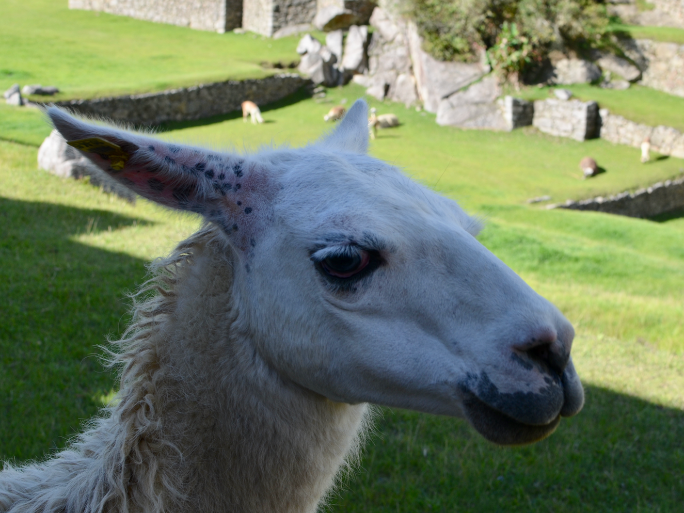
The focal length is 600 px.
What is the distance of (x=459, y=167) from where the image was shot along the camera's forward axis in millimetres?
20402

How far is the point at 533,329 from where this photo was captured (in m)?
1.55

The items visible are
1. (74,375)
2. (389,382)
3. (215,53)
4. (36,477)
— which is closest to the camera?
(389,382)

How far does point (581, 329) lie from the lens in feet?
23.2

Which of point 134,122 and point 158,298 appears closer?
point 158,298

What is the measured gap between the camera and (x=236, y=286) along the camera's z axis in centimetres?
197

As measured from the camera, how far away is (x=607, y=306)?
781 centimetres

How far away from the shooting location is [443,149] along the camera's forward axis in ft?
73.1

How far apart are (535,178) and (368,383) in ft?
65.2

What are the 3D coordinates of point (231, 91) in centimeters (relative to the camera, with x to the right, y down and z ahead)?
(-452, -673, 2445)

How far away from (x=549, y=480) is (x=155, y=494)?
3002 mm

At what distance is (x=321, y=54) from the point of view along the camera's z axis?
28676 millimetres

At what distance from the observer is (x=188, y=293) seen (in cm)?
203

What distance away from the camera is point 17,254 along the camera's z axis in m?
6.83

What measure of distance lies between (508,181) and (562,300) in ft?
39.8

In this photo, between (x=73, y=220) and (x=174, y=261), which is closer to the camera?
(x=174, y=261)

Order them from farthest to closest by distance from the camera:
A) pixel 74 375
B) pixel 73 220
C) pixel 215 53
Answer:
pixel 215 53 > pixel 73 220 > pixel 74 375

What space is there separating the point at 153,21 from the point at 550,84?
74.6ft

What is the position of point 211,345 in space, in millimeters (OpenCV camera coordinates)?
(-425, 291, 1964)

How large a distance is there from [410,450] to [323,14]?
31393 millimetres

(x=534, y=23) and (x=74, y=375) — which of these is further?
(x=534, y=23)

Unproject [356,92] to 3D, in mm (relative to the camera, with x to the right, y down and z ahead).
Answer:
(693, -7906, 29091)

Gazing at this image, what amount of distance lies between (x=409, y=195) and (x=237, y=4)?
117ft
